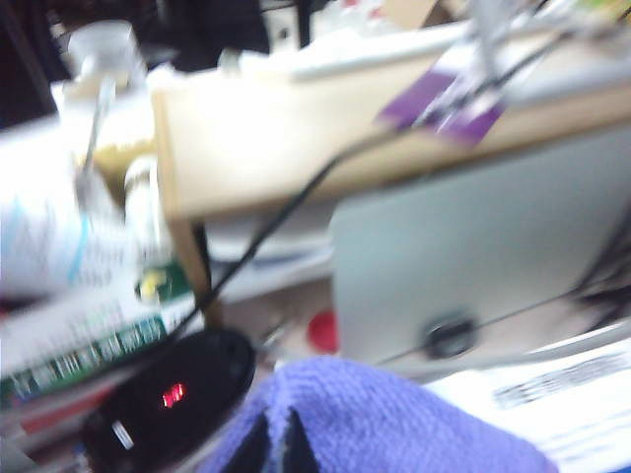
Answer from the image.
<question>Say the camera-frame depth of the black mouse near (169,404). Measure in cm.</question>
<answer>27.5</answer>
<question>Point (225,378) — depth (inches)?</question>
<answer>11.2</answer>
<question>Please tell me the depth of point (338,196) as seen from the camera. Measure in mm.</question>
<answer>297</answer>
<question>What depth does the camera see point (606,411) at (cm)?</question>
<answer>26.9</answer>
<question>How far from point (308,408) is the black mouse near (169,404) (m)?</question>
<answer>0.208</answer>
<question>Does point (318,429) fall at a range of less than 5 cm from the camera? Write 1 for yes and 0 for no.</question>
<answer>0</answer>
